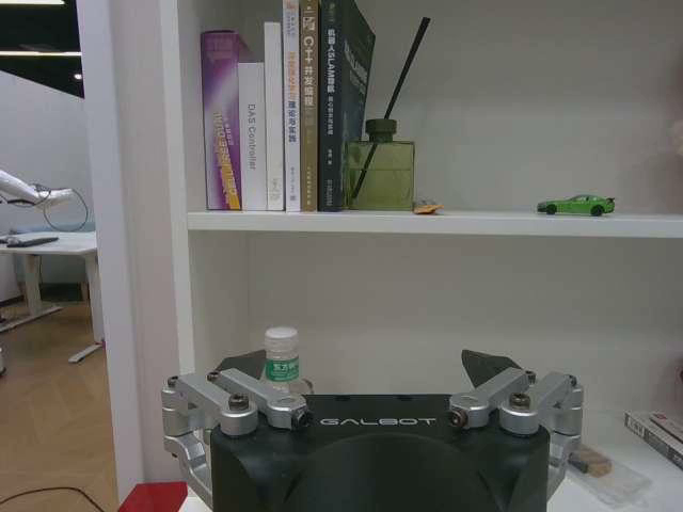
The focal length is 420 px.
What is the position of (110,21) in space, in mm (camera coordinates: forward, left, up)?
(646, 361, 373)

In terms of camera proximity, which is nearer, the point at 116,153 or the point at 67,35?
the point at 116,153

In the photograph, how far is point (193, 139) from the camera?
46.3 centimetres

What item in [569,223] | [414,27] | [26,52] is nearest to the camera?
[569,223]

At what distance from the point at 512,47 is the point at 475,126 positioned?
0.410ft

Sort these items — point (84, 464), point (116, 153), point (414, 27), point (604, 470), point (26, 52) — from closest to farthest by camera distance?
point (604, 470) < point (414, 27) < point (116, 153) < point (84, 464) < point (26, 52)

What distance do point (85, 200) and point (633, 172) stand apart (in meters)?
4.823

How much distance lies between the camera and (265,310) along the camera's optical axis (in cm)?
71.1

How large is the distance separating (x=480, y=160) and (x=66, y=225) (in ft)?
13.668

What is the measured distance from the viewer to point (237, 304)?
639 millimetres

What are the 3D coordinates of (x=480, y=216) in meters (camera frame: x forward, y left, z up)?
(0.486, -0.160, 0.053)

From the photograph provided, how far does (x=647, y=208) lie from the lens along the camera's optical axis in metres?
0.654

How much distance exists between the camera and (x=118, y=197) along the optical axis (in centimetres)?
68.9

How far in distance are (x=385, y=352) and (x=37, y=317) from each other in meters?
3.749

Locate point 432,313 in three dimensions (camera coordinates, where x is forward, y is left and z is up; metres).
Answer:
(0.700, -0.150, -0.086)

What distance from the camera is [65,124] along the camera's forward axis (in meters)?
4.103

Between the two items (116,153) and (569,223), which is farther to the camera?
(116,153)

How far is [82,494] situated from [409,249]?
1619 mm

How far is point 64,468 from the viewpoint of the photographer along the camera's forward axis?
5.437 ft

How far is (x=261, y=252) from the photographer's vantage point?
0.693m

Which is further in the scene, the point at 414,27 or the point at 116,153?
the point at 116,153

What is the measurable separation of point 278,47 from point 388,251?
0.346 m

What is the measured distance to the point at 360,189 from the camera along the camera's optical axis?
0.549 m
